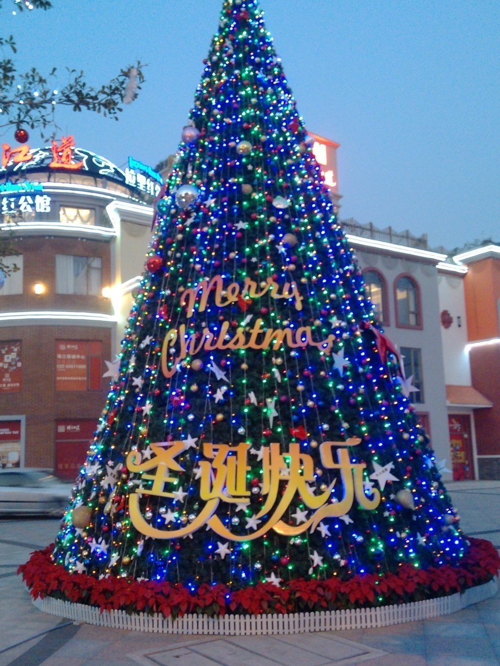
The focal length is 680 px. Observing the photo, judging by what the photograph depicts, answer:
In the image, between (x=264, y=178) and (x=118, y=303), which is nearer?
(x=264, y=178)

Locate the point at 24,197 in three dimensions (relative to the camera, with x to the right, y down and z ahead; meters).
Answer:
(-8.68, -5.20, 26.21)

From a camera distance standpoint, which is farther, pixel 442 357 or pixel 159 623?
pixel 442 357

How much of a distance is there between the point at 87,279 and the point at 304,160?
19820 mm

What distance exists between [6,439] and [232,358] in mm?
20671

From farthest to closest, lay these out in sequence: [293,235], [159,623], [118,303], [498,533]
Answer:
[118,303] → [498,533] → [293,235] → [159,623]

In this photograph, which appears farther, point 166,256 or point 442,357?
point 442,357

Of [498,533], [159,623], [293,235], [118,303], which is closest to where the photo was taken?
[159,623]

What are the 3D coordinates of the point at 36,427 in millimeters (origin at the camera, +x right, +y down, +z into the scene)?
(-7885, 3496, 24996)

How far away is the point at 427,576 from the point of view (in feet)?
21.5

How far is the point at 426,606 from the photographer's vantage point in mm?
6523

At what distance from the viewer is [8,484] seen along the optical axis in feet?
61.4

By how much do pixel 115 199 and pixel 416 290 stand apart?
13.8 m

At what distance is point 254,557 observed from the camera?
6.42m

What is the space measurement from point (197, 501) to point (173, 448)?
581mm

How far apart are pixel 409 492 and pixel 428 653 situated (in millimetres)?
1642

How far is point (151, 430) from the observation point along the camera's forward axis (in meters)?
7.14

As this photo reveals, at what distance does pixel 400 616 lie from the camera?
6386 millimetres

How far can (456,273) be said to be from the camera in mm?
33000

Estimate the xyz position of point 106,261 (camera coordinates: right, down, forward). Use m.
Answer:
(-5.70, -2.83, 27.04)

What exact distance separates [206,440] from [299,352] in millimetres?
1342

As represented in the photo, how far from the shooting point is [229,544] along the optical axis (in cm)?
642

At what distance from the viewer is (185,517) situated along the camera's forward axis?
6.54 m
